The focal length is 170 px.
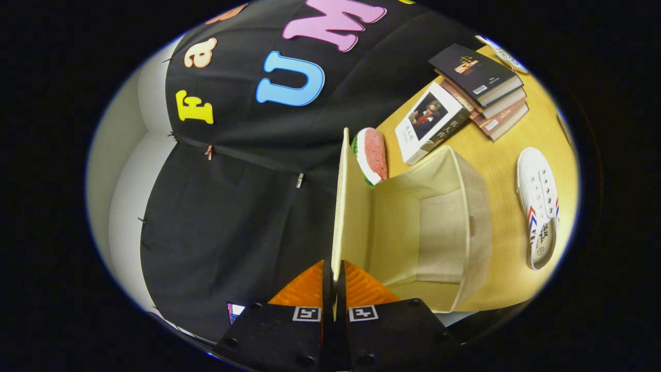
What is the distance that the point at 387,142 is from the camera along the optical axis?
0.657 metres

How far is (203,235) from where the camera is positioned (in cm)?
72.3

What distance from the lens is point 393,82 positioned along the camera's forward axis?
549 millimetres

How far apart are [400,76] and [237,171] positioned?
41.95 inches

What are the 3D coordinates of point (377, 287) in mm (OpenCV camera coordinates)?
(28, 73, 95)

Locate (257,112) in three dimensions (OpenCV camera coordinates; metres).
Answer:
(-0.399, -0.466, 0.708)

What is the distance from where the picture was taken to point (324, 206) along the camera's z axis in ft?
3.653

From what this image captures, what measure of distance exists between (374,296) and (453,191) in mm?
321

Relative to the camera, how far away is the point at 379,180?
0.554m

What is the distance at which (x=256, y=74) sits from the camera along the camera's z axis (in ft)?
1.628

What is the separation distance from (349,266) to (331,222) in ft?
3.177

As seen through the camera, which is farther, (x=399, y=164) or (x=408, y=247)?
(x=399, y=164)

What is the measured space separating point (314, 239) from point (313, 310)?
0.985m

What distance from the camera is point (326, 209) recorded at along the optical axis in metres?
1.110

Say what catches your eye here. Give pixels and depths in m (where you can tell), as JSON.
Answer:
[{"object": "cover", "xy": [431, 123], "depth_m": 0.361}, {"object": "lid", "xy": [347, 206]}, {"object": "box", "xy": [478, 217]}, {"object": "worktop", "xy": [503, 155]}, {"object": "watermelon-slice toy", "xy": [373, 155], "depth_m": 0.569}]

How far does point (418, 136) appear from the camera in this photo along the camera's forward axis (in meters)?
0.422

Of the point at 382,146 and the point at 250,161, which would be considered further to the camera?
the point at 250,161

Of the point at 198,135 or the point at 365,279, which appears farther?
the point at 198,135
